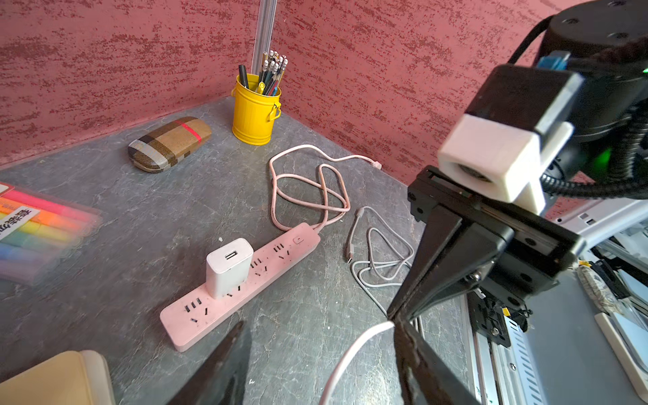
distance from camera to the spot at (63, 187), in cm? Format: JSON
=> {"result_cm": 31.8}
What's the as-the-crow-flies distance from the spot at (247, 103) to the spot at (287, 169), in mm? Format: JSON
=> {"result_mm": 154}
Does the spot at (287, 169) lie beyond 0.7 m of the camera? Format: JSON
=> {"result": false}
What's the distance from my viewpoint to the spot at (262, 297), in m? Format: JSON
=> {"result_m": 0.315}
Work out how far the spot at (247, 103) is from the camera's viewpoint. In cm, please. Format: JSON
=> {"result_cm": 47.9}
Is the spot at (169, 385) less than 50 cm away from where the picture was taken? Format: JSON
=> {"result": true}
